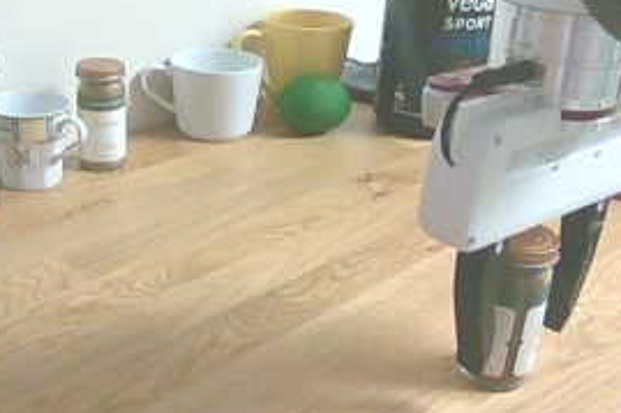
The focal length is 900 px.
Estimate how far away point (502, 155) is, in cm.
47.6
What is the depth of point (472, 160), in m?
0.469
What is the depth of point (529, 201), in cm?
50.9
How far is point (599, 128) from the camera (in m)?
0.535
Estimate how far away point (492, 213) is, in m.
0.489
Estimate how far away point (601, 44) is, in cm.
47.1
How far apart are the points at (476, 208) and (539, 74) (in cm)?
8.2
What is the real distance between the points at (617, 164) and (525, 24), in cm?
13.1
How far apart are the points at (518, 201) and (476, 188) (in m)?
0.043
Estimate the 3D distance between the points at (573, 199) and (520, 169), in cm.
6.8
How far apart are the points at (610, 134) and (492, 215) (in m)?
0.116
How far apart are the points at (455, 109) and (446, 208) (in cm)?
5.5
